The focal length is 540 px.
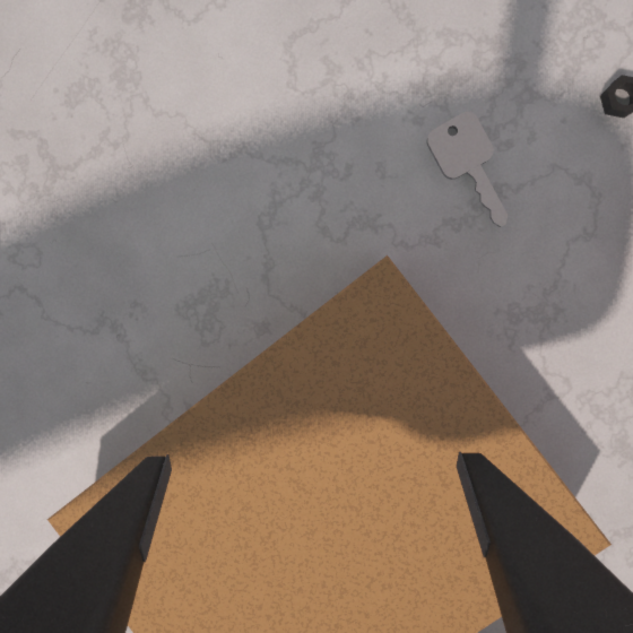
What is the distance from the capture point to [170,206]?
0.229 meters

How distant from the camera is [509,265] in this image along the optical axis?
0.216 meters

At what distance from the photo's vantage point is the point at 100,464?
9.43 inches

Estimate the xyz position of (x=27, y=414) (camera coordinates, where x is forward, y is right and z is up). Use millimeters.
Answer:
(241, -130, -44)

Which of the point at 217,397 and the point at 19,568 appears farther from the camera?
the point at 19,568

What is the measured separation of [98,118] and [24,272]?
0.247 ft

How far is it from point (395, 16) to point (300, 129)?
0.058 m

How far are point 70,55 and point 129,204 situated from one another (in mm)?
68

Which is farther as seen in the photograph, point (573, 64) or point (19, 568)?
point (19, 568)

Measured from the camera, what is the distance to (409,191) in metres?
0.218

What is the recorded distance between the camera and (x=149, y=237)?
23.0 centimetres

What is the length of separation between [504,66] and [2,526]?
0.295 metres

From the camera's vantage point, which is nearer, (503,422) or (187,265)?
(503,422)

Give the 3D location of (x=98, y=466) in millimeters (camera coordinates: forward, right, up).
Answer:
(240, -97, -67)

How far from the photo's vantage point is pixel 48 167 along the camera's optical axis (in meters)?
0.233

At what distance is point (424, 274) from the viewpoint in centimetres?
22.0

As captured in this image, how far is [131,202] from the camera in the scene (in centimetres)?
23.0
